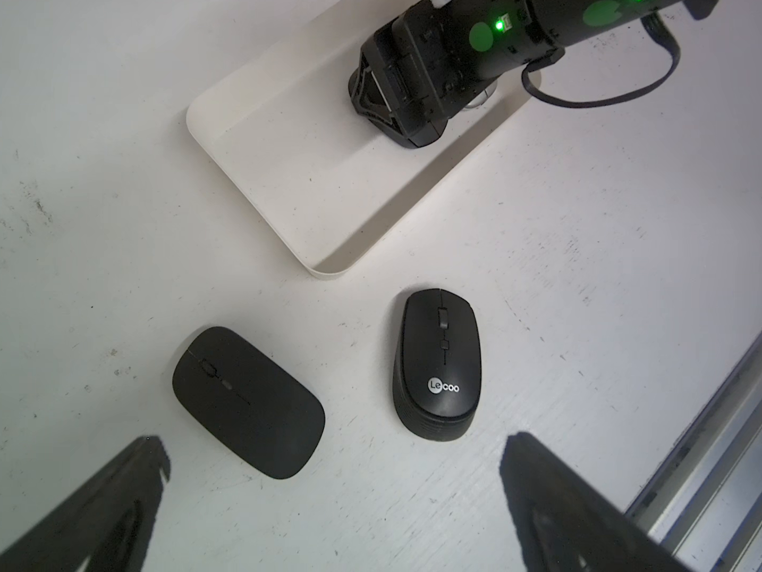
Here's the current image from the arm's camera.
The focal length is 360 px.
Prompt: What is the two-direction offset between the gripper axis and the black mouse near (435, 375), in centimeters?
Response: right by 6.6 cm, then down by 9.2 cm

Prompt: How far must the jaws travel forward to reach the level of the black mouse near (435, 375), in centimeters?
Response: 11.6 cm

